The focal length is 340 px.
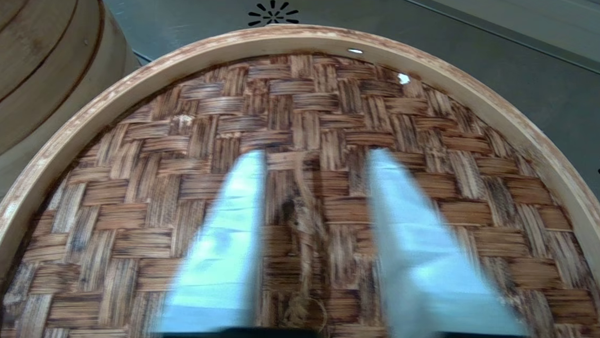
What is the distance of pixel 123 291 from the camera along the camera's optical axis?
0.455 ft

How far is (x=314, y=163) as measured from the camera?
165 millimetres

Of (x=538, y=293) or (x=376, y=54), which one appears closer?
(x=538, y=293)

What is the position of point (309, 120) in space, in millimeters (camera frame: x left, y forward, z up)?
(-4, 178, 25)

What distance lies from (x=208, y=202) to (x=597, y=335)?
0.547 ft

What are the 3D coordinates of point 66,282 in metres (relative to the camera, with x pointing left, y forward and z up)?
(0.100, 0.141, -0.049)

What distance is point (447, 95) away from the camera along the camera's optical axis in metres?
0.191

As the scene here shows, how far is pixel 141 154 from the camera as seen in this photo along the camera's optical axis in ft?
0.558

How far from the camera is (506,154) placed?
173 millimetres

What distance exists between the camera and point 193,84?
0.193m

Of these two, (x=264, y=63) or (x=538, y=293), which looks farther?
(x=264, y=63)

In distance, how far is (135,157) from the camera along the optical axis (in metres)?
0.169

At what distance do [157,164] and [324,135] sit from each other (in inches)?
3.34

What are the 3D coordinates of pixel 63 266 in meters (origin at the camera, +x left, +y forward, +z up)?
(0.104, 0.145, -0.043)

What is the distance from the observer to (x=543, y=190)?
0.164m

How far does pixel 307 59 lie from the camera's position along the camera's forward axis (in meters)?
0.201

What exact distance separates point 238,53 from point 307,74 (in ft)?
0.143

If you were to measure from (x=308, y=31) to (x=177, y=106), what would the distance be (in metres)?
0.088

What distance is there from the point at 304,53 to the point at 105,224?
0.463 feet

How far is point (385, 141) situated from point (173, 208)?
0.352 ft
